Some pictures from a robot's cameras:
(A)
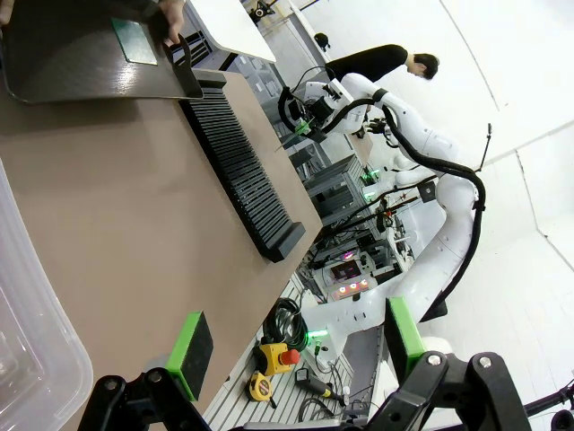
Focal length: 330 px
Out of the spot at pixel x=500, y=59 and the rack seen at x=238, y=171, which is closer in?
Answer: rack seen at x=238, y=171
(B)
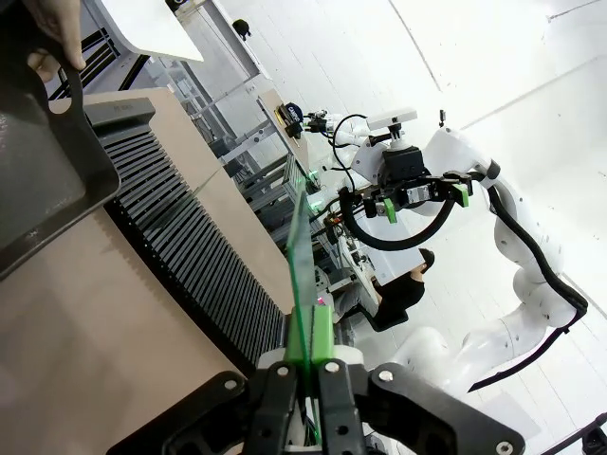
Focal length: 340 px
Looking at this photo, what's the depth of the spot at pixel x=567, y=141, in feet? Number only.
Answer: 12.0
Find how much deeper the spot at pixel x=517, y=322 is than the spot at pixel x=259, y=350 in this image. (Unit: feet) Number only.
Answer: 0.7
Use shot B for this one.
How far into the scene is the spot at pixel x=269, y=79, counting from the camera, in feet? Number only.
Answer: 10.1
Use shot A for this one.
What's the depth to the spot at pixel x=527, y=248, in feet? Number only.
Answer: 11.7
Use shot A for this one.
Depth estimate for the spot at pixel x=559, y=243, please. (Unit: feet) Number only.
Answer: 10.3
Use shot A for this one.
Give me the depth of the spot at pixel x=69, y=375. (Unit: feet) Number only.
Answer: 0.8
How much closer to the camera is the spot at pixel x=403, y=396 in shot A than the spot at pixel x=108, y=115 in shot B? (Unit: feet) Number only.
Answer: 0.9
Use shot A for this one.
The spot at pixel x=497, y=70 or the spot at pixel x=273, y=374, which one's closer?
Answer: spot at pixel x=273, y=374
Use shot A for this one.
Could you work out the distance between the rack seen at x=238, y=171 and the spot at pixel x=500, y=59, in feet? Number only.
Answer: 13.4
